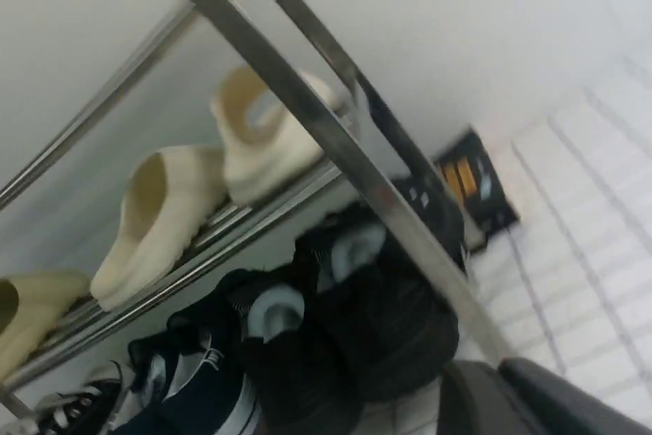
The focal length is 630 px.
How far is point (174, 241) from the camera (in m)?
0.53
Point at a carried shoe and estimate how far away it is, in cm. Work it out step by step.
Position in the image: (173, 197)
Edge pixels: (94, 296), (209, 147)
Span in the image = √((209 - 94)² + (296 - 147)²) = 188 px
Actual span ≈ 17.9 cm
Depth = focal length × actual span / span in the image = 630 × 17.9 / 188 = 60.0 cm
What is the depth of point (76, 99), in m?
0.75
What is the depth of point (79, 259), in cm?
88.3
